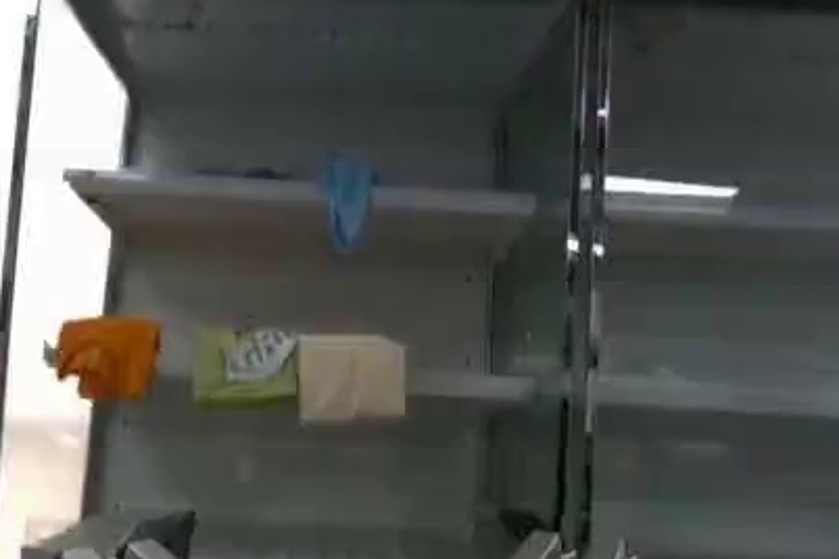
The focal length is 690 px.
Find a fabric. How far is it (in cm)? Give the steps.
Pixel: (243, 374)
Endpoints: (193, 367), (295, 367)
Size in pixels = 295 - 193 = 102 px
Real size ≈ 18.3 cm
Distance from the camera = focal length · real size / size in pixels = 690 · 18.3 / 102 = 123.8 cm
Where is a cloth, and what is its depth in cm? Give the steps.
Pixel: (349, 366)
Endpoints: (299, 379), (405, 379)
Size in pixels = 405 - 299 = 106 px
Real size ≈ 18.8 cm
Distance from the camera = focal length · real size / size in pixels = 690 · 18.8 / 106 = 122.4 cm
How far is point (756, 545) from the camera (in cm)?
153.8
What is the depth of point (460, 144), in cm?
164.8
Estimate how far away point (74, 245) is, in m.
1.86
